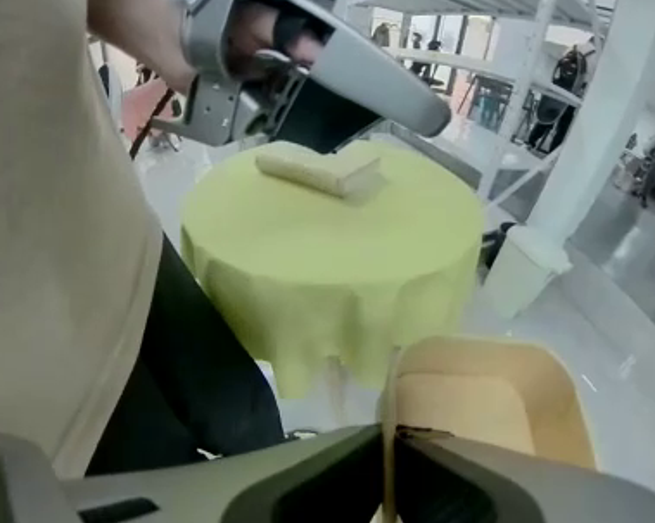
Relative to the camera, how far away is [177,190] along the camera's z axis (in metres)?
2.443

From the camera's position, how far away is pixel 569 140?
88.7 centimetres

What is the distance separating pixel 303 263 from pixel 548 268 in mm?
1050

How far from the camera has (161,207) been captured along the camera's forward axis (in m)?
2.232

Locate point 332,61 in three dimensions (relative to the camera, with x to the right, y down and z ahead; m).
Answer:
(-0.002, -0.102, 0.119)

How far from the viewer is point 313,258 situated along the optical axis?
35.9 cm

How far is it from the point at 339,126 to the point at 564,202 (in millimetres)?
1452

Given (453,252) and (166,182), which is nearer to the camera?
(453,252)

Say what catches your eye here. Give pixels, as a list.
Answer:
- container (498,389)

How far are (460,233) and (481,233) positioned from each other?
4.8 centimetres

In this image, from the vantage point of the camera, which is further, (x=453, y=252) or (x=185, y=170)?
(x=185, y=170)

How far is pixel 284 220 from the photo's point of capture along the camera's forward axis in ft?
1.405

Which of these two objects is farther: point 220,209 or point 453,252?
point 220,209

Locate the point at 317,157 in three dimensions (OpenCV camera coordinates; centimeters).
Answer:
(-2.5, -20.6, 51.6)

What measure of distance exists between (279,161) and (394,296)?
366 millimetres

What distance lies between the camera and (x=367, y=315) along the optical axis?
13.11 inches

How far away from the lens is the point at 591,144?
778 mm

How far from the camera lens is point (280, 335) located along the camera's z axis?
0.372m
